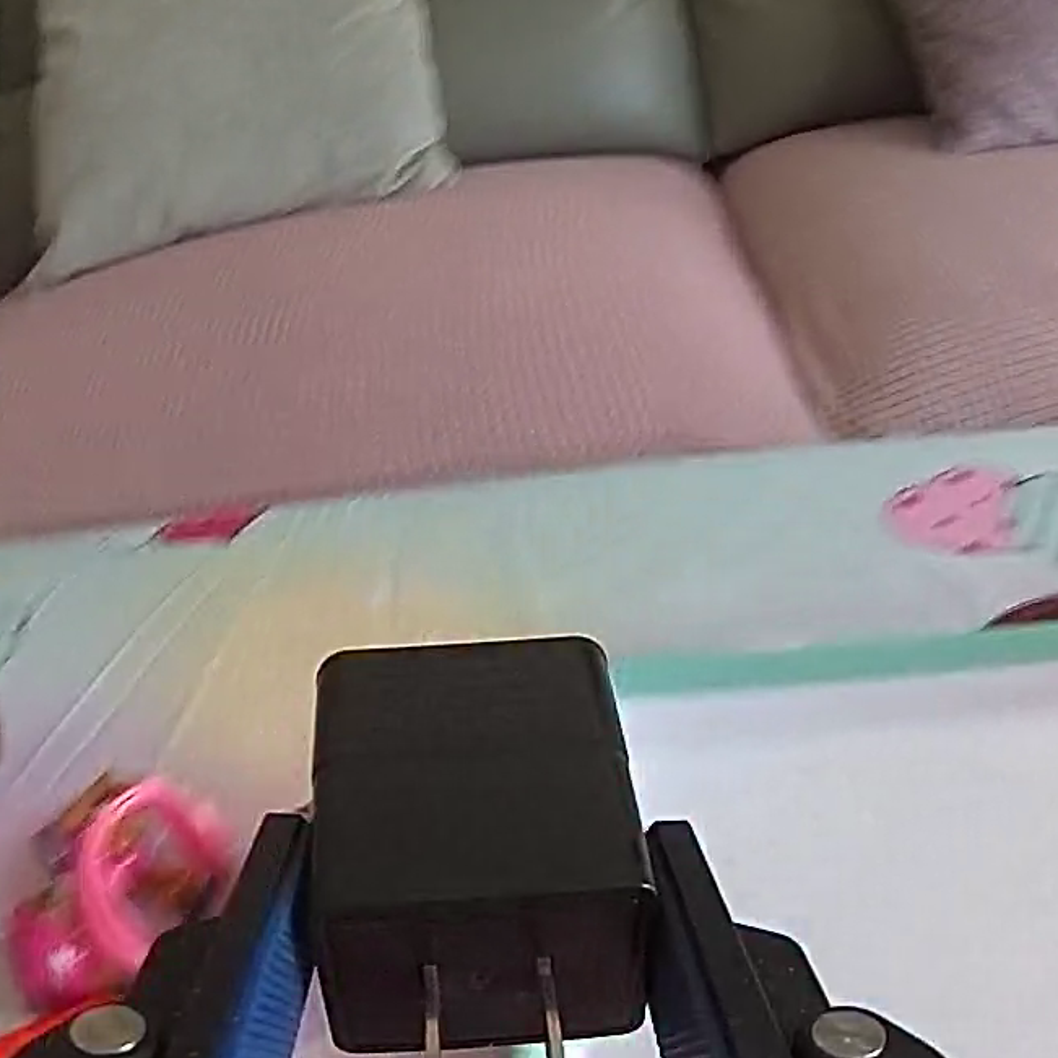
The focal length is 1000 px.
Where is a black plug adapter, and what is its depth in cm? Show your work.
Position in the image: (478, 839)
Opposite edges: (308, 877), (646, 860)
Size in pixels = sqrt((646 - 308)**2 + (877 - 860)**2) = 338 px
Real size ~ 3.6 cm
Distance = focal length * real size / size in pixels = 1000 * 3.6 / 338 = 10.7 cm
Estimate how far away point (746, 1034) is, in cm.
7.5
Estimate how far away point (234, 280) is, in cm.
71.0
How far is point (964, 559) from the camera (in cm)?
33.1
